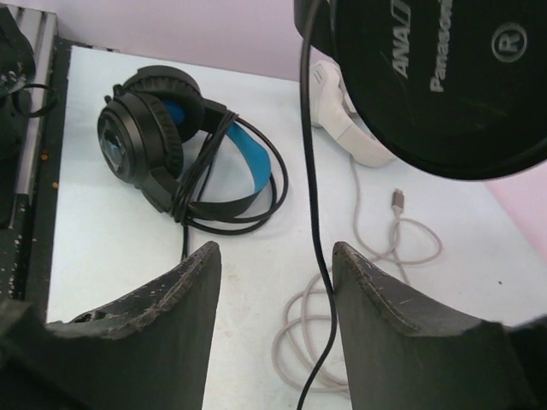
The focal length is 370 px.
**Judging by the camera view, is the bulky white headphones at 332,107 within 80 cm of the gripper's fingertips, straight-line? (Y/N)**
Y.

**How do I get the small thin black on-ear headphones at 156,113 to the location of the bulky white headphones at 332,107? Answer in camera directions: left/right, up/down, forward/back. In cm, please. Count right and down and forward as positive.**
20.2, -5.6, 18.9

